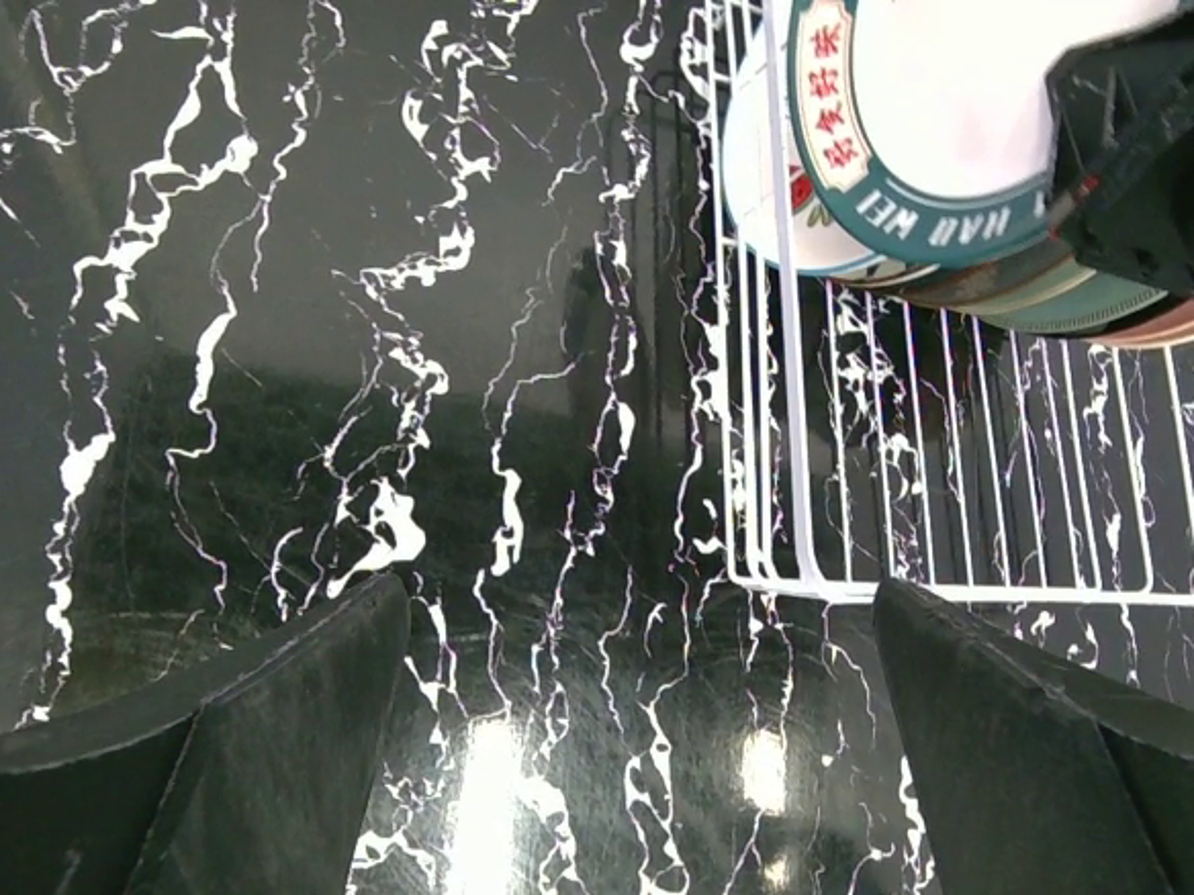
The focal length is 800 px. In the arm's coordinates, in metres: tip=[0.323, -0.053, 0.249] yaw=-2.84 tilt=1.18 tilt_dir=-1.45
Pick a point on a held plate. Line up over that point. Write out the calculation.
Held plate: at (921, 113)
Where the gripper would land: (443, 669)
Error right in the image ≈ 0.154 m
Error up in the image ≈ 0.225 m
Image right, in the arm's axes = (cos(yaw), sin(yaw)) = (cos(-2.84), sin(-2.84)) = (-0.955, -0.297)
Image up, in the arm's axes = (-sin(yaw), cos(yaw)) = (0.297, -0.955)
Move = error right * image right + error up * image up = 0.154 * (-0.955, -0.297) + 0.225 * (0.297, -0.955) = (-0.080, -0.261) m
Target = tip + move = (0.323, -0.053) + (-0.080, -0.261) = (0.243, -0.314) m
Length of the move = sqrt((-0.080)^2 + (-0.261)^2) = 0.273 m
Already lined up (within 0.02 m)? 0.273 >= 0.02, so no
